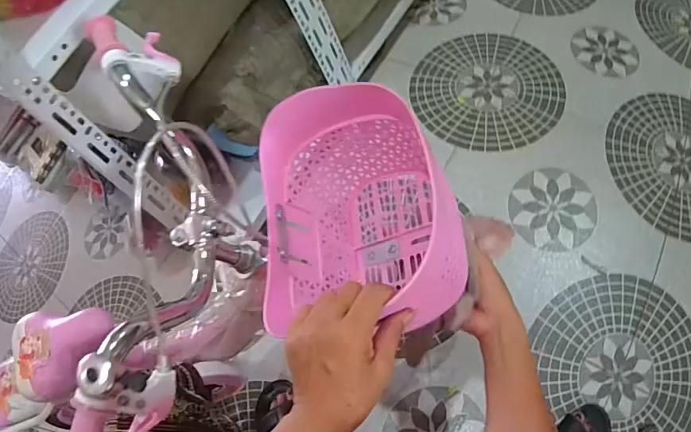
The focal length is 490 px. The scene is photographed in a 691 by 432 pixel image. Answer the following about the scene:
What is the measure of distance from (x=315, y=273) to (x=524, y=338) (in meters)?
0.23

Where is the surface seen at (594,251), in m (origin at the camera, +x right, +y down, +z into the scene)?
(0.497, 0.058, 0.874)

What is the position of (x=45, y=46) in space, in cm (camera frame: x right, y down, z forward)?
(-38.4, -23.6, 53.0)

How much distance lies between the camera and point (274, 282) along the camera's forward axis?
0.47m

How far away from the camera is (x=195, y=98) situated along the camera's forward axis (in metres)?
0.91

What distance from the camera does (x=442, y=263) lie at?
0.51 meters

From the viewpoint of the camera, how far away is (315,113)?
501 millimetres

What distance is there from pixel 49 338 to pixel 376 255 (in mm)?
449

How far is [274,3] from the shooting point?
952mm

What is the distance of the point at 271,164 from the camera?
0.52 m

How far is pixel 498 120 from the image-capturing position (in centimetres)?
107.8

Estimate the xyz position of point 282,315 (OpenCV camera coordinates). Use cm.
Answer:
(-5.8, 9.3, 45.3)

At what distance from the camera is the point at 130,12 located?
73.3cm

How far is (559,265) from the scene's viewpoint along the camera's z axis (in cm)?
88.1
